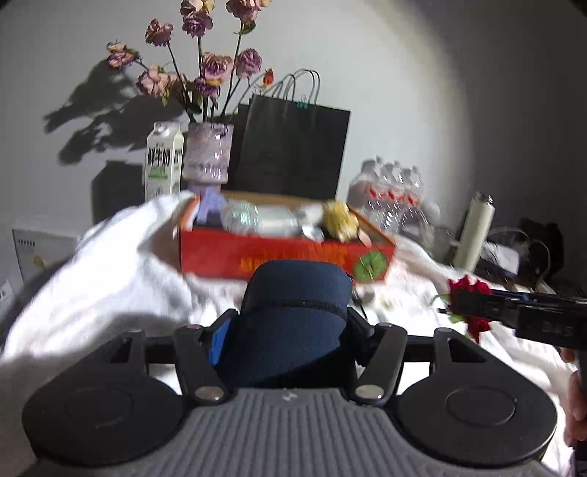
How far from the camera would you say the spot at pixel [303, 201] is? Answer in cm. 56.5 cm
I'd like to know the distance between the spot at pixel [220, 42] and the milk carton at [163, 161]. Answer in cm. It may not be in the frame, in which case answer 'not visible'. 37.7 cm
